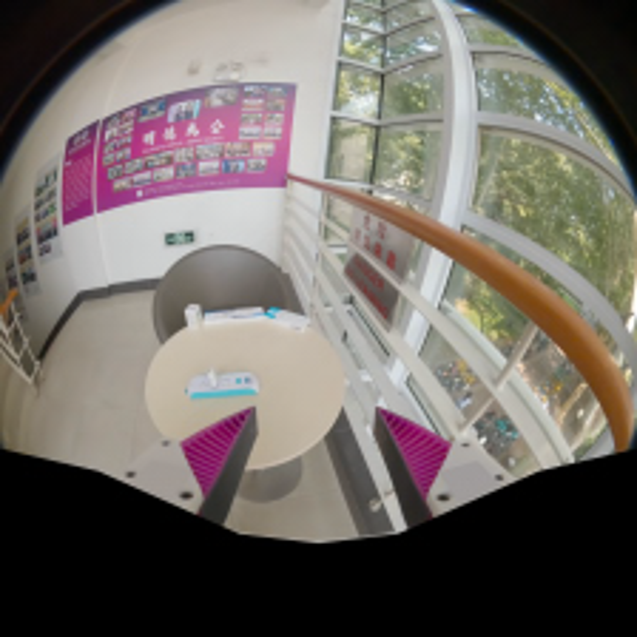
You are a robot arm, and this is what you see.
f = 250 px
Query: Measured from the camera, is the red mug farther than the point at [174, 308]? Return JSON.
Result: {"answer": null}
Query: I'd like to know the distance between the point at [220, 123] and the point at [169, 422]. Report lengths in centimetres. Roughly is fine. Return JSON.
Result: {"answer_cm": 246}
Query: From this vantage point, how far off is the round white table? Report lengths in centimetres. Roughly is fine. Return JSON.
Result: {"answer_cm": 71}
